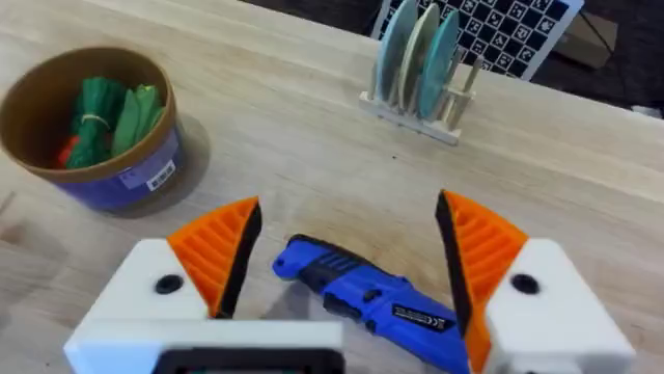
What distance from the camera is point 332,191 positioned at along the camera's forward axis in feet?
1.350

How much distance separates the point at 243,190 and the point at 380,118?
0.186 meters

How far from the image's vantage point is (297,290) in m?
0.357

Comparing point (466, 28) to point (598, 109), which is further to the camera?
point (466, 28)

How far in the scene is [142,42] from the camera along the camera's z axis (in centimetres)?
50.4

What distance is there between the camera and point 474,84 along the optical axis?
0.504 m

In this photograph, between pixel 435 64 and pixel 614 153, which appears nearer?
pixel 435 64

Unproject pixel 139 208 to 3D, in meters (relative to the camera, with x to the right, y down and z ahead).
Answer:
(-0.200, 0.027, 0.384)

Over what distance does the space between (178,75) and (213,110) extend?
7.5cm

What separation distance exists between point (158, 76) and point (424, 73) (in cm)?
25.8

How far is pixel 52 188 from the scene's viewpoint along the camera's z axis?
0.392 m

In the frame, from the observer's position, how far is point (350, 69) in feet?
1.653

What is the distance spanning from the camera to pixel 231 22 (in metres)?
0.535

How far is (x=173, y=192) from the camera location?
39.9 centimetres

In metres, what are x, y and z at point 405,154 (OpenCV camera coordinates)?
(0.080, -0.032, 0.442)

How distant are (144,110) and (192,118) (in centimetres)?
11.8
